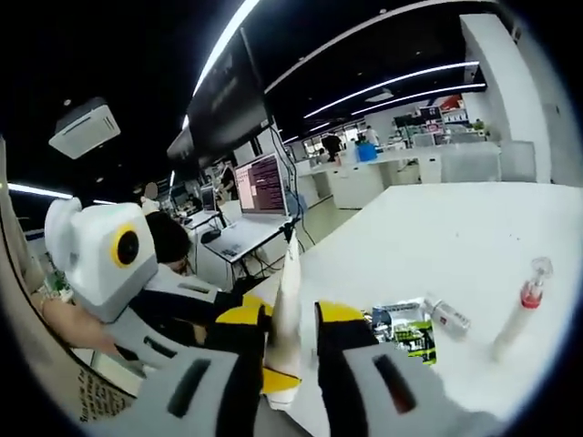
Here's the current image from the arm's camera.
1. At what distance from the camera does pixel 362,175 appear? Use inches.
102.2 inches
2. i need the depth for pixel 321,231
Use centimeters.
262.1 centimeters
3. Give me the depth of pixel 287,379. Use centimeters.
8.6 centimeters
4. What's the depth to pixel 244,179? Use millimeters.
805 millimeters
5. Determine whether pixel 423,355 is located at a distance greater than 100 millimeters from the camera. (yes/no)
yes
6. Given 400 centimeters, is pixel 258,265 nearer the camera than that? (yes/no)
yes
